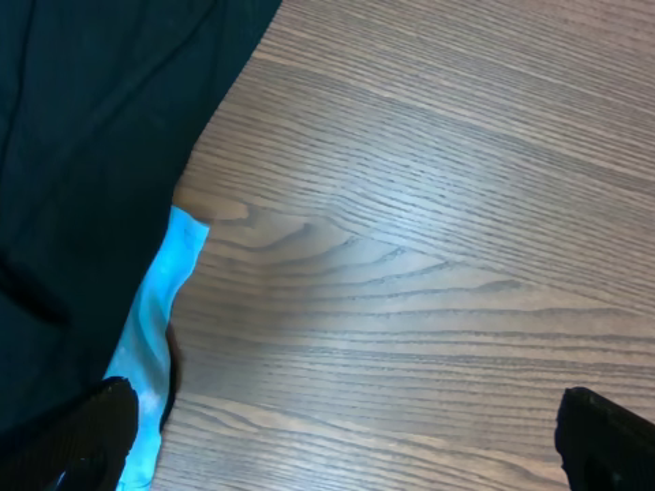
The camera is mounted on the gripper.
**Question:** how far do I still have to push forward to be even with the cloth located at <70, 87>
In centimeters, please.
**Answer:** 17.8 cm.

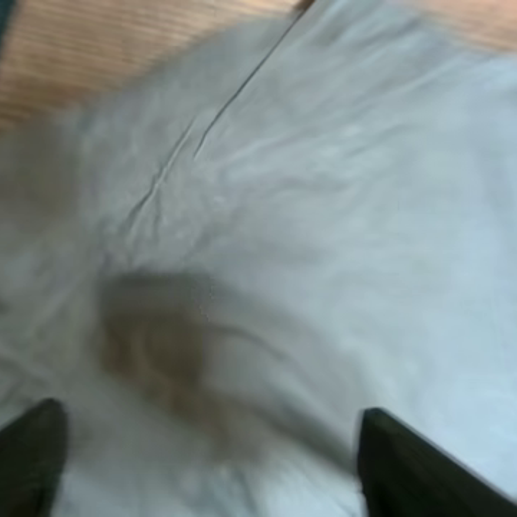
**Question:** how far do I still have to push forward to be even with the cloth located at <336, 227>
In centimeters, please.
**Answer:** 10.8 cm.

